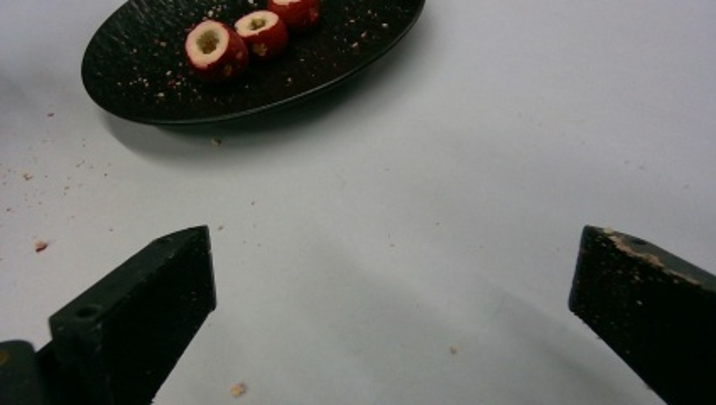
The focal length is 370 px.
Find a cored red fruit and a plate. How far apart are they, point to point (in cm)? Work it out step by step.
Cored red fruit: pixel (215, 46), depth ≈ 19.1 cm
Plate: pixel (142, 85), depth ≈ 20.3 cm
Gap in the image plane ≈ 4.8 cm
Depth gap = 20.3 − 19.1 = 1.2 cm
Straight-line distance = √(gap in the image plane² + depth gap²) = √(4.8² + 1.2²) = 4.9 cm
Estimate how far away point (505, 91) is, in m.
0.179
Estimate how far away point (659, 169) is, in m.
0.139
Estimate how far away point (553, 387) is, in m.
0.103
